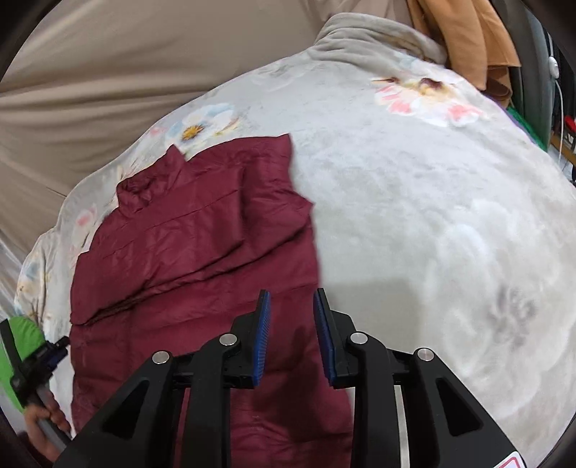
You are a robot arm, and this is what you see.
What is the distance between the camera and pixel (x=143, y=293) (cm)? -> about 23 centimeters
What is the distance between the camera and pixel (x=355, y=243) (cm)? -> about 21 centimeters
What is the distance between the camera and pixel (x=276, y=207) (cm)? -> about 21 centimeters
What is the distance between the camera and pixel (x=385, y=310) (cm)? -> about 17 centimeters
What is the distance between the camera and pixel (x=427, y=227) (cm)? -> about 19 centimeters
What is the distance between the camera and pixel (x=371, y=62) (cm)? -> about 32 centimeters
